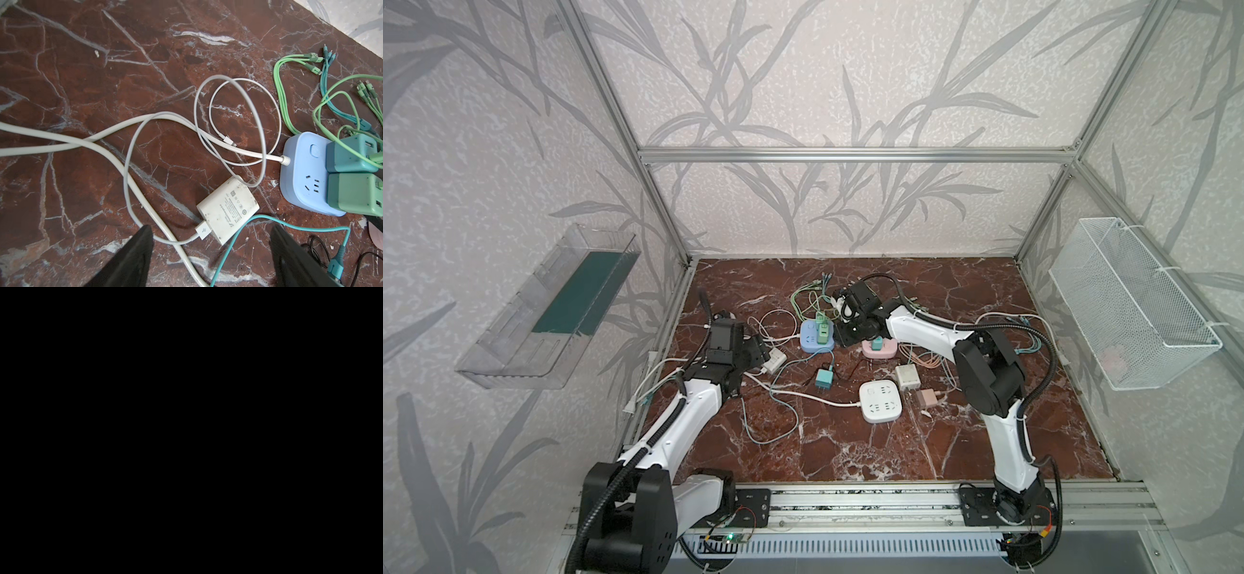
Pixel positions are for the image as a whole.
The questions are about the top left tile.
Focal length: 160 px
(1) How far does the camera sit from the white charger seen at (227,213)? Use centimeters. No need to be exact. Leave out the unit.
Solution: 18
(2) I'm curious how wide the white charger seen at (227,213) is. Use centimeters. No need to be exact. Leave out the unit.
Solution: 6
